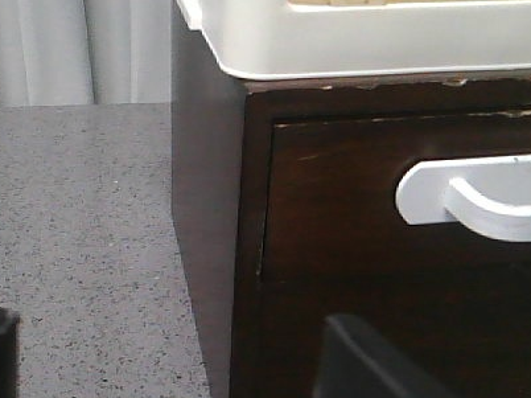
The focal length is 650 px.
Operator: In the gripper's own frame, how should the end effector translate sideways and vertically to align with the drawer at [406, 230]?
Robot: right by 10.6 centimeters / down by 5.4 centimeters
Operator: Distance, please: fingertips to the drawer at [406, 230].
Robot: around 20.1 centimeters
